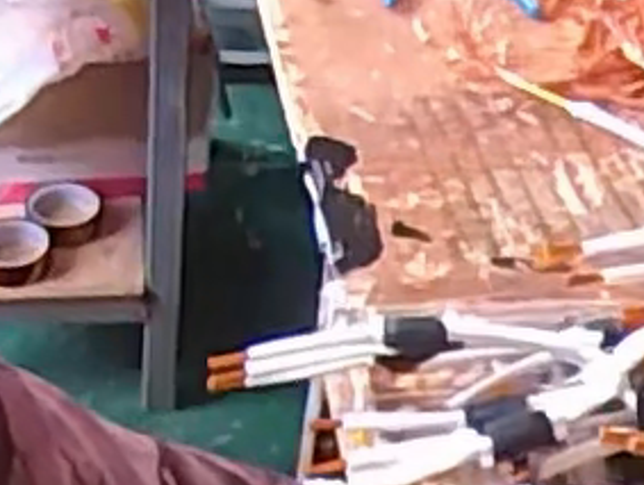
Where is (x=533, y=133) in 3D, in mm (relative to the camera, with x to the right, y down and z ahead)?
(144, -74, 926)

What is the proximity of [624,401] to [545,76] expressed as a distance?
39.0 cm

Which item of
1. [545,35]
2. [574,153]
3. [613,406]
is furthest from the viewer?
[545,35]

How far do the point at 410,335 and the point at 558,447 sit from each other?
90mm

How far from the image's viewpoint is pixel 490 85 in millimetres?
966

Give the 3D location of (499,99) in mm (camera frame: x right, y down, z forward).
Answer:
(125, -101, 958)

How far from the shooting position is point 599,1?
1.068m

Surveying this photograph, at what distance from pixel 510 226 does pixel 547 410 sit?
7.92 inches

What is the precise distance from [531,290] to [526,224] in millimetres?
64

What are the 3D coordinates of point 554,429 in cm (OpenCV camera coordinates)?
(11.0, 8.8, 65.1)

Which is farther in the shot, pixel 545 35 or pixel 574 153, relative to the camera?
pixel 545 35

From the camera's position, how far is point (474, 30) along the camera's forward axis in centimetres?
101.3

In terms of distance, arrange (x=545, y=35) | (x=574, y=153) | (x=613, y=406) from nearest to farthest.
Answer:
(x=613, y=406), (x=574, y=153), (x=545, y=35)

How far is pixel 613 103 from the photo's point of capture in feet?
3.155

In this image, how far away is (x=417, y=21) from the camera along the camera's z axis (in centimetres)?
102.2

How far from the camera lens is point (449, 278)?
0.790 meters

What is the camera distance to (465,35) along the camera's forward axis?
100.3cm

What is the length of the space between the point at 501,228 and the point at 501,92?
0.547ft

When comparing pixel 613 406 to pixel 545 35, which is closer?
pixel 613 406

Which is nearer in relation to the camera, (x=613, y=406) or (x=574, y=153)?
(x=613, y=406)

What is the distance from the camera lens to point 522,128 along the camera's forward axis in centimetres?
93.1

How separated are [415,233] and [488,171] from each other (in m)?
0.087

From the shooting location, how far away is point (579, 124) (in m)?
0.940
